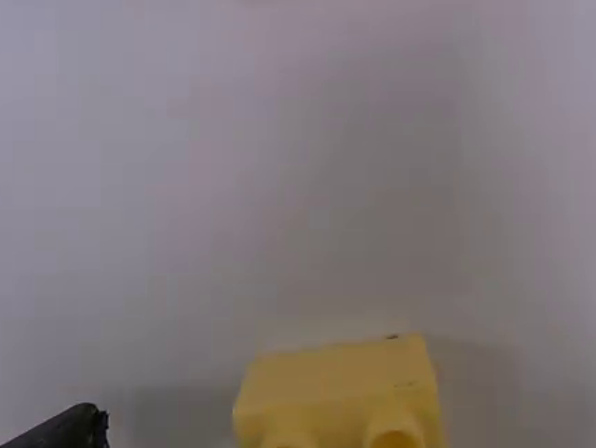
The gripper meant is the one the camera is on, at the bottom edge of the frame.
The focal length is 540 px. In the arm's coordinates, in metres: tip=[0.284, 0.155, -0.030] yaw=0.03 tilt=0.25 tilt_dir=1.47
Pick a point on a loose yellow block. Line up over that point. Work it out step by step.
Loose yellow block: pixel (336, 381)
Where the gripper would land: (370, 433)
Error right in the image: about -0.006 m
Error up in the image: about 0.014 m
Image right, in the arm's axes = (cos(yaw), sin(yaw)) = (cos(0.03), sin(0.03)) = (1.000, 0.030)
Image up, in the arm's axes = (-sin(yaw), cos(yaw)) = (-0.030, 1.000)
Move = error right * image right + error up * image up = -0.006 * (1.000, 0.030) + 0.014 * (-0.030, 1.000) = (-0.006, 0.014) m
New position = tip + move = (0.284, 0.155) + (-0.006, 0.014) = (0.278, 0.169) m
Distance to move = sqrt((-0.006)^2 + 0.014^2) = 0.015 m
Lined up already (within 0.02 m)? 0.015 < 0.02, so yes
